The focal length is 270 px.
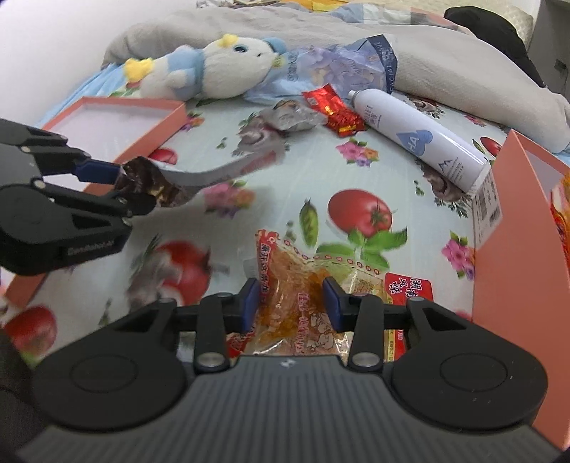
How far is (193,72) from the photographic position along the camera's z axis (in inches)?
13.47

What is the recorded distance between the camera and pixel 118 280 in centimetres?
19.5

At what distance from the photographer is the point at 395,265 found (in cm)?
22.4

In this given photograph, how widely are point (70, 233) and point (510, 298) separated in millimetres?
272

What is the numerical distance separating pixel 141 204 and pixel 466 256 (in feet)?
1.014

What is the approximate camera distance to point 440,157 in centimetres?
29.0

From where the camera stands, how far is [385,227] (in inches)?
9.94

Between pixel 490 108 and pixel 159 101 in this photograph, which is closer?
pixel 159 101

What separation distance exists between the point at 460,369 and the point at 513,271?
16.7 cm

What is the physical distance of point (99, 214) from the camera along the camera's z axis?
0.401 ft

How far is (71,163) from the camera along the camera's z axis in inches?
5.55

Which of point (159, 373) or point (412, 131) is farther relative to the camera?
point (412, 131)

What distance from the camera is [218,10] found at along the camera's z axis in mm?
549

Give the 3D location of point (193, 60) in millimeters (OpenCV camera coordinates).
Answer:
(-152, -253, 343)

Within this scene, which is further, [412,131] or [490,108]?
[490,108]

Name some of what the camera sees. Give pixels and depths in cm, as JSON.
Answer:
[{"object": "pink box", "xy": [505, 249], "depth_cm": 17.0}, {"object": "floral sheet", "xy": [285, 185], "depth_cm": 28.2}, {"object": "orange cracker pack", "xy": [303, 285], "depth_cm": 13.8}, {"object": "bottle", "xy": [416, 139], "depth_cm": 30.6}]

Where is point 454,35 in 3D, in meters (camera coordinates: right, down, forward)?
(0.505, -0.566, 0.541)

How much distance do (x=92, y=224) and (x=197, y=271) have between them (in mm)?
111
